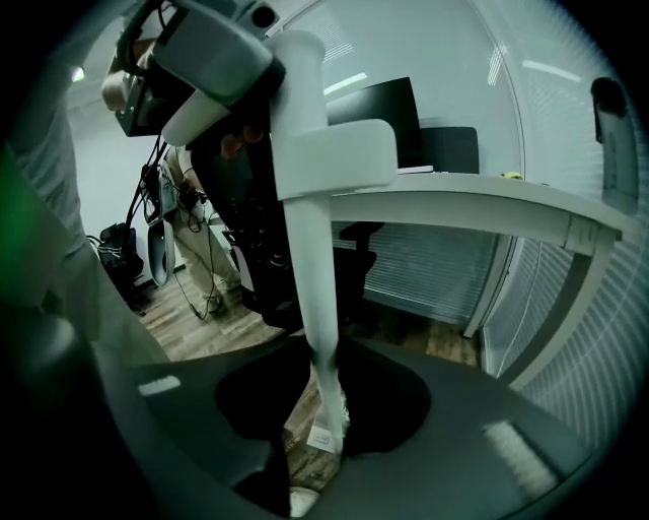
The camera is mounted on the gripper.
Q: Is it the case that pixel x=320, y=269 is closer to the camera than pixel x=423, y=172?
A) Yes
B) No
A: A
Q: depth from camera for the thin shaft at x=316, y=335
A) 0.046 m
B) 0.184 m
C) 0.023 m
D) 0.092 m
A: D
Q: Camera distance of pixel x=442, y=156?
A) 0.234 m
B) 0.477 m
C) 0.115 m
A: B
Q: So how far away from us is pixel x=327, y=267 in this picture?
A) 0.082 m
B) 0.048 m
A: A
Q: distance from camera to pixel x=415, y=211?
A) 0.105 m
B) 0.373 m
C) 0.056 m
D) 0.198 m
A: D
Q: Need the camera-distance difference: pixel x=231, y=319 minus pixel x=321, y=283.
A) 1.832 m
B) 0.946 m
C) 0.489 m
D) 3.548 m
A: B
